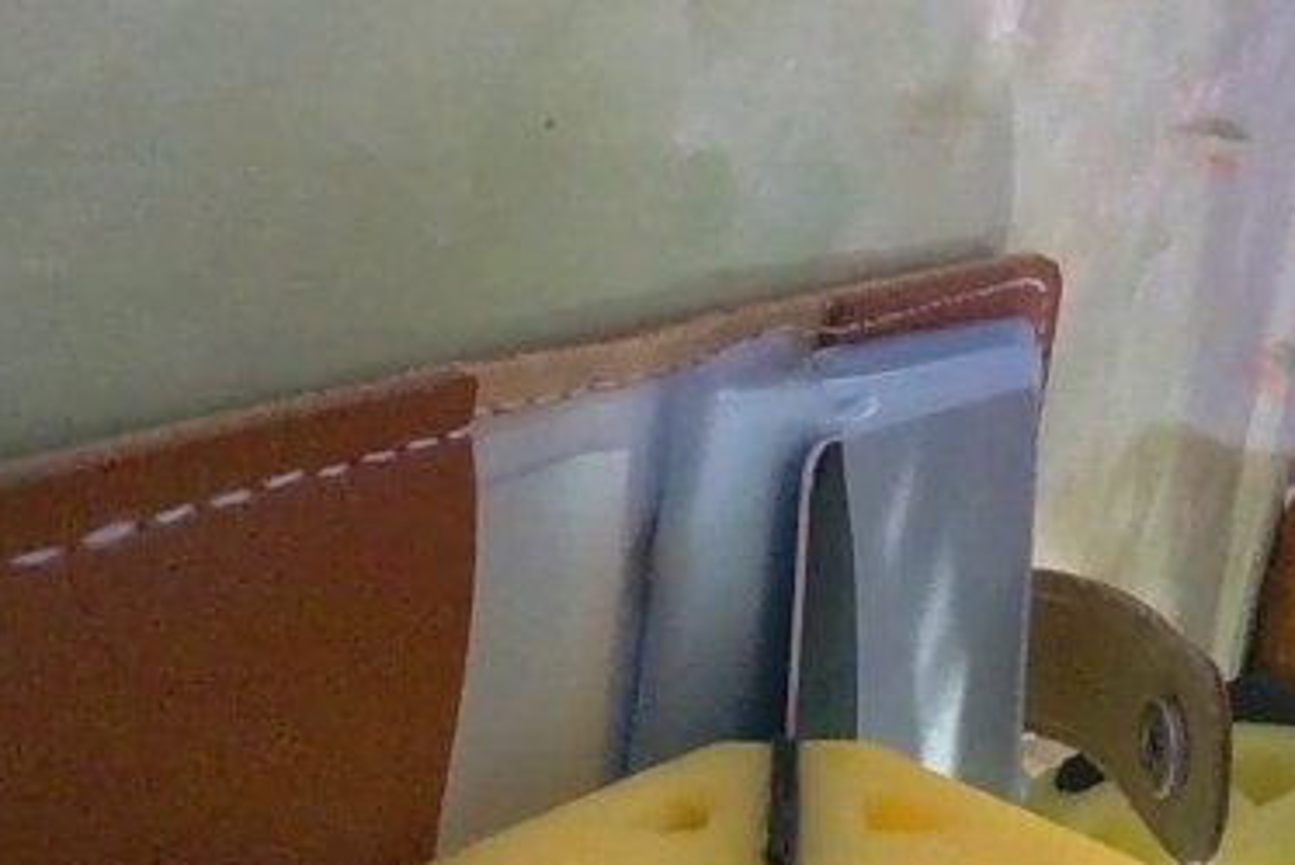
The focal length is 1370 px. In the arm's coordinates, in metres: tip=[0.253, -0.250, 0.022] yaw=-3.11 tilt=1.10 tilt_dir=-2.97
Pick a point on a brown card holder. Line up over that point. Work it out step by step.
Brown card holder: at (26, 738)
Spot straight below the gripper: (715, 706)
Error right in the picture ≈ -0.045 m
Error up in the picture ≈ 0.028 m, after correcting for the viewing angle (in raw pixels, the point is below the landing spot)
Picture right, in the arm's axes = (cos(yaw), sin(yaw)) = (cos(-3.11), sin(-3.11)) = (-1.000, -0.032)
Picture up, in the arm's axes = (-sin(yaw), cos(yaw)) = (0.032, -1.000)
Move = error right × picture right + error up × picture up = -0.045 × (-1.000, -0.032) + 0.028 × (0.032, -1.000) = (0.046, -0.027) m
Goal = tip + move = (0.253, -0.250) + (0.046, -0.027) = (0.299, -0.277) m
Length of the move = √(0.046² + (-0.027)²) = 0.053 m
Lined up to begin with (within 0.02 m)? 0.053 ≥ 0.02, so no
